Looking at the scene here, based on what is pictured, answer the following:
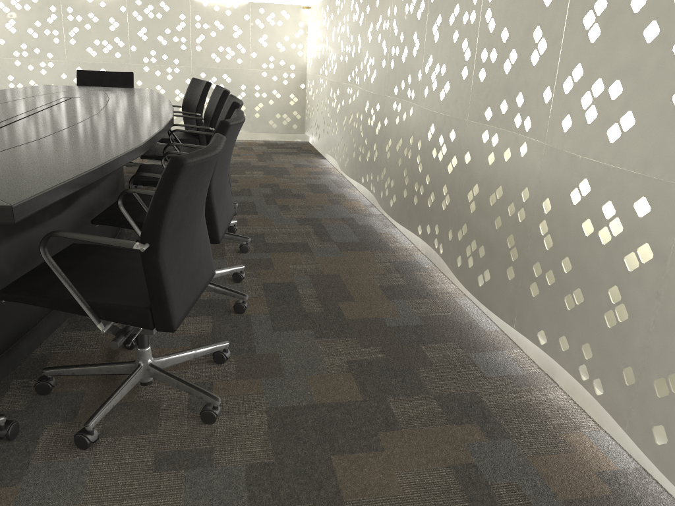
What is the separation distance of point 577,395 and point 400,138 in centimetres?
185

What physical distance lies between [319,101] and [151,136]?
3559 millimetres

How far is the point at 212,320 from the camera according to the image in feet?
7.34

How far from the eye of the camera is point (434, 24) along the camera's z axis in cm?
273

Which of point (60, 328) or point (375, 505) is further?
point (60, 328)

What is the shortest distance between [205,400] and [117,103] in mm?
2230

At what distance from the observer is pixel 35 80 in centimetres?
573

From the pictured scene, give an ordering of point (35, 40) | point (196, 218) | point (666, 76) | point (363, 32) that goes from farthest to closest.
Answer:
point (35, 40), point (363, 32), point (196, 218), point (666, 76)

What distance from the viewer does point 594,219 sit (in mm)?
1602

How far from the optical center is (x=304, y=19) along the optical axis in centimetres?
605

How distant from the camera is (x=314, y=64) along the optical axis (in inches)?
225

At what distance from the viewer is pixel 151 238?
54.6 inches

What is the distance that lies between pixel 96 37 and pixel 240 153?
5.98 ft

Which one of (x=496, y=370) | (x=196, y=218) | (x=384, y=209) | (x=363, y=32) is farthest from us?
(x=363, y=32)

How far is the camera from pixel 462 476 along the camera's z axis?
1481mm

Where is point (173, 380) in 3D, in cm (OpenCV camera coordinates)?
(-47, 37, 168)

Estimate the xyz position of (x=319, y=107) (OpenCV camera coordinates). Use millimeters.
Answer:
(-173, -1395, 5584)

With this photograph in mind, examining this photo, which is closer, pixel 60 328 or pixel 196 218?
pixel 196 218

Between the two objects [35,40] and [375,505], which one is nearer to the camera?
[375,505]

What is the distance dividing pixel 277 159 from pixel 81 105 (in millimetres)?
2570

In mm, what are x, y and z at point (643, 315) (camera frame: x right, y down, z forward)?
(756, 155, 1443)

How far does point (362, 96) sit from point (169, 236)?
282 cm

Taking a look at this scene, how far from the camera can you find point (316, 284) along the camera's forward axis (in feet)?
8.65
